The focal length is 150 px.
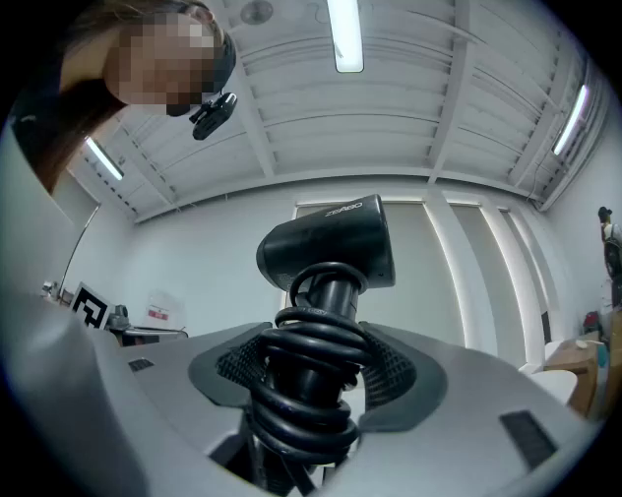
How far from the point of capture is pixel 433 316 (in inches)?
38.90

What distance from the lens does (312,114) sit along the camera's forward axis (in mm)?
1200

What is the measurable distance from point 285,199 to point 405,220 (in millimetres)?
1421

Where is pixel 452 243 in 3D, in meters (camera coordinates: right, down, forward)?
(1.441, -0.052, 1.173)

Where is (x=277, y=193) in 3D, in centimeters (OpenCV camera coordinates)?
(-42.6, -69.1, 177.8)

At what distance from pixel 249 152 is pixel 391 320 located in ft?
7.41

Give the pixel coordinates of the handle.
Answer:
(316, 375)

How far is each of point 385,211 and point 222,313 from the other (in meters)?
1.99

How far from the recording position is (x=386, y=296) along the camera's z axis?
3.789 ft

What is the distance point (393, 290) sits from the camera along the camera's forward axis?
1.17 m

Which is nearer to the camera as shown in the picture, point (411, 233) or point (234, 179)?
point (411, 233)

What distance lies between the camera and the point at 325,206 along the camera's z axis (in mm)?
1767

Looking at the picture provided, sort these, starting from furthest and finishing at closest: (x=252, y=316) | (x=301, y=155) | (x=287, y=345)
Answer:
(x=301, y=155) > (x=252, y=316) > (x=287, y=345)

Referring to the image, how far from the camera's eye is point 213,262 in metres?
1.41

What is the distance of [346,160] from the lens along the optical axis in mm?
1611

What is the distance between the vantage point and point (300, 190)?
1734mm

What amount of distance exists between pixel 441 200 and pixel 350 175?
116.2 centimetres

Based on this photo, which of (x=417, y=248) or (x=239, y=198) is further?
(x=239, y=198)
